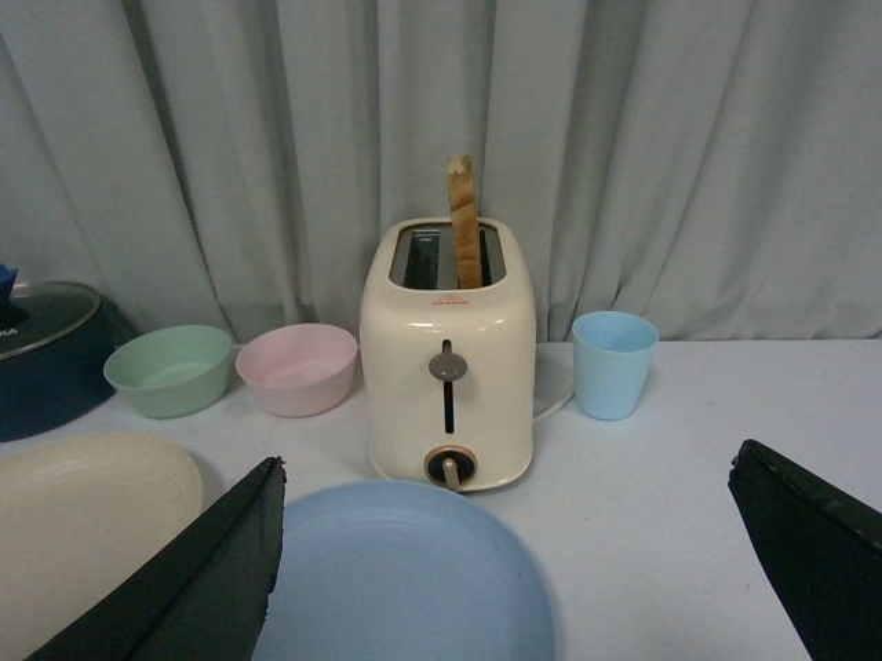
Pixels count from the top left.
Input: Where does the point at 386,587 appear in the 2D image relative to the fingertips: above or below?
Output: below
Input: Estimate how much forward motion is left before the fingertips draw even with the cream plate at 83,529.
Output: 20.6 cm
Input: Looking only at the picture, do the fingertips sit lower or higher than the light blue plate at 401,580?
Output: higher
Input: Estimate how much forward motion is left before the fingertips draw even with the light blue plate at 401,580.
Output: 15.7 cm
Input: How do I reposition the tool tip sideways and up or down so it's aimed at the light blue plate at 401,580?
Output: left 3.5 cm / down 25.2 cm
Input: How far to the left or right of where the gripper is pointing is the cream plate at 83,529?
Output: left 28.0 cm
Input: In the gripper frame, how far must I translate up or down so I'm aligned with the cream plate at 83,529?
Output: down 26.2 cm
